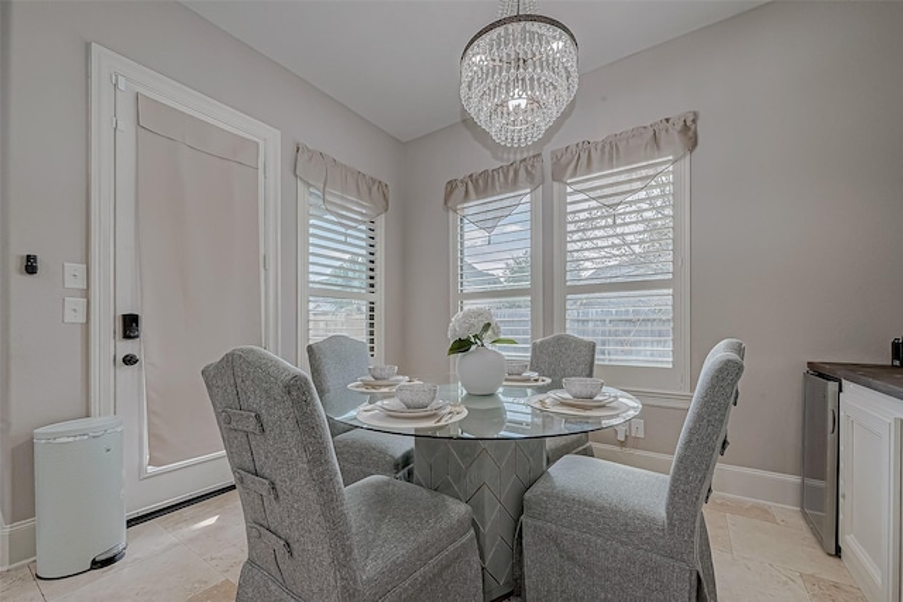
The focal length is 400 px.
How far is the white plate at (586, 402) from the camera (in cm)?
147.3
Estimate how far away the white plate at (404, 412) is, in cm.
134.4
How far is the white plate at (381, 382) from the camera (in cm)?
193.2
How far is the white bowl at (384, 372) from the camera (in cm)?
198.0
